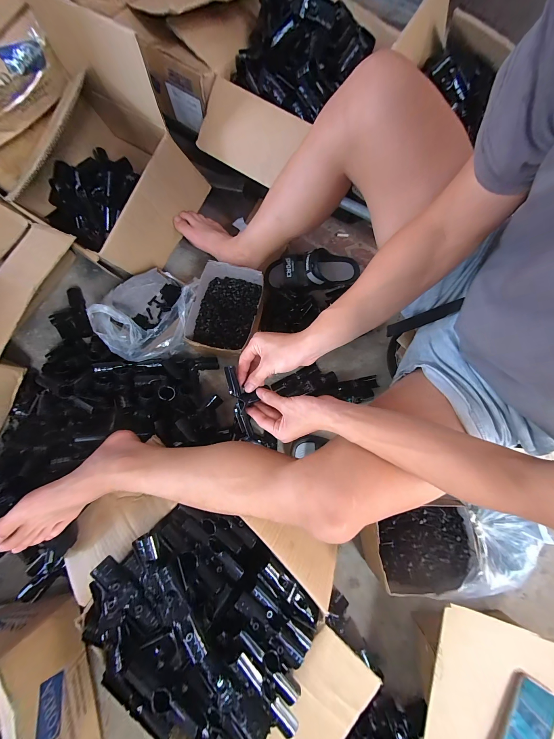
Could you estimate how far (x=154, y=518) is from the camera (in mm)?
456

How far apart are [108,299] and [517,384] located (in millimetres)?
764

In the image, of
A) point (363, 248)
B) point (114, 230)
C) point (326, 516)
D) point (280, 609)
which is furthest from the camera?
point (363, 248)

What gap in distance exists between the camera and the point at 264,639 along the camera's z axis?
0.386 m

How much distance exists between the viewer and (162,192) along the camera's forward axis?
600mm

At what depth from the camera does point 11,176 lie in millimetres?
667

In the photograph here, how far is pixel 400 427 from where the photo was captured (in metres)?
0.339

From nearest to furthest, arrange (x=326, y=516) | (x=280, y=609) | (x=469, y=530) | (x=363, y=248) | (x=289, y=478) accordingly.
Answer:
(x=326, y=516)
(x=289, y=478)
(x=280, y=609)
(x=469, y=530)
(x=363, y=248)

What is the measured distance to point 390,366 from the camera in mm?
646

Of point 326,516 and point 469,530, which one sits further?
point 469,530

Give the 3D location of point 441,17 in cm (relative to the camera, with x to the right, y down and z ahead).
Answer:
(32.6, -69.6, 49.9)

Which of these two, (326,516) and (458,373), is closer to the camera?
(326,516)

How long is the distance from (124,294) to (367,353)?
0.627 meters

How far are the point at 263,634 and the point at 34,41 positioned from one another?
3.954 feet

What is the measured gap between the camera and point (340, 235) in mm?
729

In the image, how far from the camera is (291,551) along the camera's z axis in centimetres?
46.6

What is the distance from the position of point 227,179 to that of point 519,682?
1.226 meters

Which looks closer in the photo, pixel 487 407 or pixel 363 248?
pixel 487 407

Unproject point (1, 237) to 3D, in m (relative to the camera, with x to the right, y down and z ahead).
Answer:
(-0.663, -0.319, 0.606)

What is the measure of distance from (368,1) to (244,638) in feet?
5.850

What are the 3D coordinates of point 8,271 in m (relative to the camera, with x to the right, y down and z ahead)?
(-0.594, -0.216, 0.557)

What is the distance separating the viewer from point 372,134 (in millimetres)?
349
